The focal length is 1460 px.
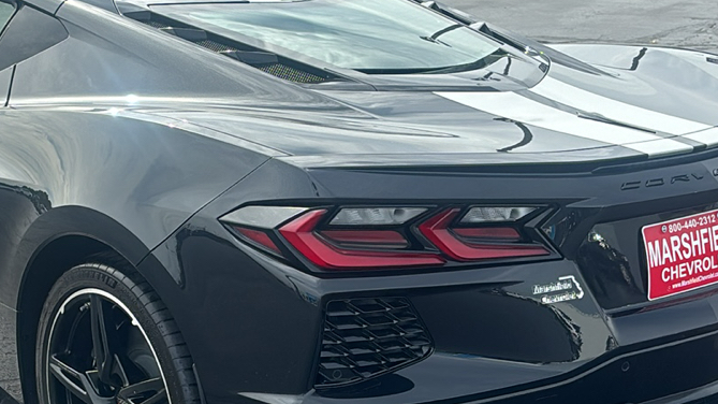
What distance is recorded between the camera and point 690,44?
12.7 m

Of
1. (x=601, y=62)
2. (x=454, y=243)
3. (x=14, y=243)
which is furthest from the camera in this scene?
(x=601, y=62)

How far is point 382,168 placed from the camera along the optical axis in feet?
9.76

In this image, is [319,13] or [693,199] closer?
[693,199]

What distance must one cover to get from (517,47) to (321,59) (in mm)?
892

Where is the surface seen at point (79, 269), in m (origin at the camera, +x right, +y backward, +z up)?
(-0.66, -3.43, -0.16)

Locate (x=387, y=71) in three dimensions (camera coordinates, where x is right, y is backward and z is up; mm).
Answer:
(72, -3841, 337)

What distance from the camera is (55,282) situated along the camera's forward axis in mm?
3625

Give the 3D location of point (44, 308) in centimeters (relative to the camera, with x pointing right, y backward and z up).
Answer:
(-79, -362, -27)

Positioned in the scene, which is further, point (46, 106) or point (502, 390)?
point (46, 106)

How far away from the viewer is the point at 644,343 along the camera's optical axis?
311cm

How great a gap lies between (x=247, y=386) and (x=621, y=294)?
0.80 meters

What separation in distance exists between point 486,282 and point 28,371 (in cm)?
143

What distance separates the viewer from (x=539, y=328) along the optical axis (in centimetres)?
301

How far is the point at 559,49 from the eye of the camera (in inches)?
186

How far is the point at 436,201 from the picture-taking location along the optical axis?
9.64 ft

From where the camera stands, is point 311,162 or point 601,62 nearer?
point 311,162

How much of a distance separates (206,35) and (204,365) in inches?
42.7

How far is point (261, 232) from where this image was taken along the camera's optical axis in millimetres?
2977

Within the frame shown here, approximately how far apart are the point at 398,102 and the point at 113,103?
27.8 inches

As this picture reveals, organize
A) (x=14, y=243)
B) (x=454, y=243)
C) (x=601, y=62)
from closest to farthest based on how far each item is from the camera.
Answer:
(x=454, y=243)
(x=14, y=243)
(x=601, y=62)

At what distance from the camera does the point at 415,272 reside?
9.64 feet

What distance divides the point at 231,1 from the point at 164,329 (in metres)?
1.33
